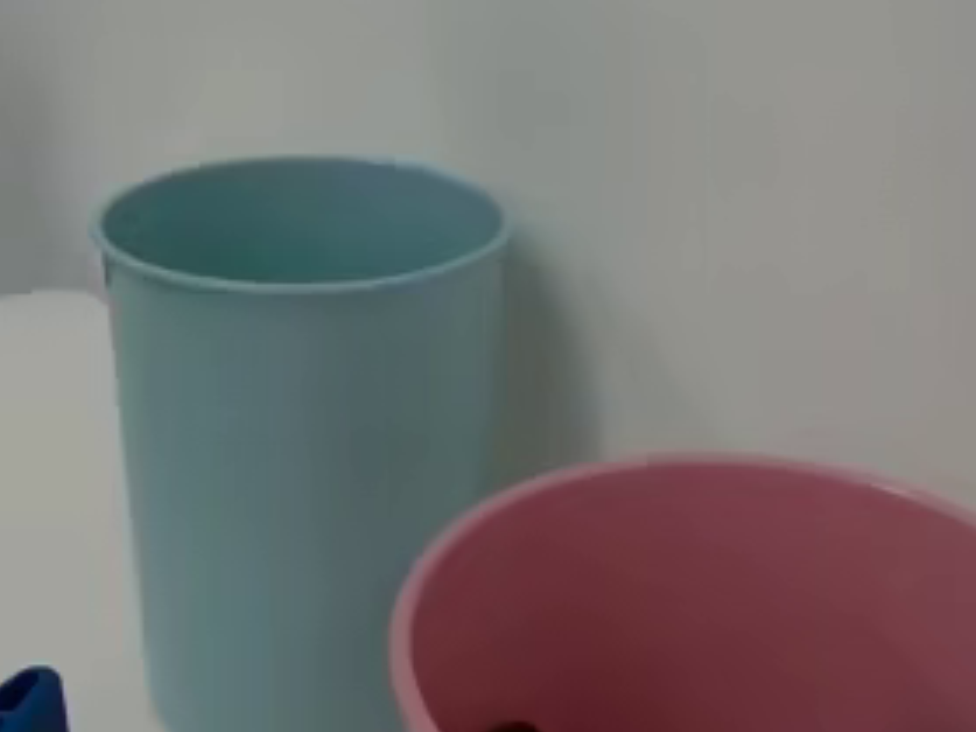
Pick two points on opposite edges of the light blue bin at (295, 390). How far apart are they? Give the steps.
True span ~ 14.1 cm
Edges: (127, 467), (484, 467)
Span in pixels = 484 - 127 = 357 px
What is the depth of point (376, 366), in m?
0.501
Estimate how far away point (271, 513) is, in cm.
51.6
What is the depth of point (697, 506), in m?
0.378
